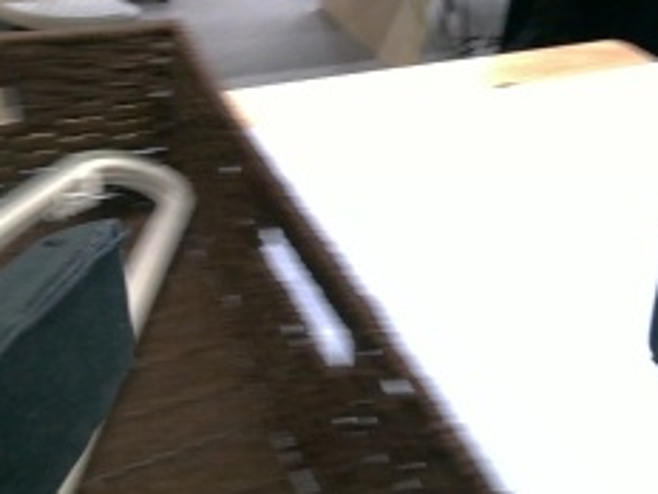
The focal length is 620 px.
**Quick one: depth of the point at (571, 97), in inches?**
23.2 inches.

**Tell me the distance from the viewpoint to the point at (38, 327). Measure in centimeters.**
7.1 centimeters.

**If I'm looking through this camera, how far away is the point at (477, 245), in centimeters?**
41.0 centimeters.

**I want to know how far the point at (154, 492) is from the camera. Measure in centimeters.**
26.1 centimeters.

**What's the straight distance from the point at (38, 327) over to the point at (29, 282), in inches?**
0.3 inches.

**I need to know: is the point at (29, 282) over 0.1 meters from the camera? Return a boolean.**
False

